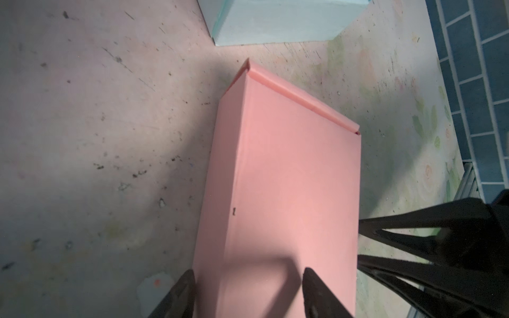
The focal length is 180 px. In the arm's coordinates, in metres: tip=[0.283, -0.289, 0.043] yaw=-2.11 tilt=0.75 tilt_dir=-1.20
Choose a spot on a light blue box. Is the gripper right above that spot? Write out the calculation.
Light blue box: at (275, 22)
Going straight down, the gripper lands at: (246, 277)
Offset right in the picture ≈ 0.029 m
Offset up in the picture ≈ 0.158 m
Picture right, in the arm's axes = (cos(yaw), sin(yaw)) = (cos(-2.11), sin(-2.11)) = (-0.513, -0.858)
Picture up, in the arm's axes = (-sin(yaw), cos(yaw)) = (0.858, -0.513)
Move = offset right × picture right + offset up × picture up = 0.029 × (-0.513, -0.858) + 0.158 × (0.858, -0.513) = (0.121, -0.106) m
Target = tip + move = (0.283, -0.289) + (0.121, -0.106) = (0.404, -0.395) m
Distance to move = √(0.121² + (-0.106)²) = 0.161 m
Lined up (within 0.02 m)? 0.161 ≥ 0.02, so no
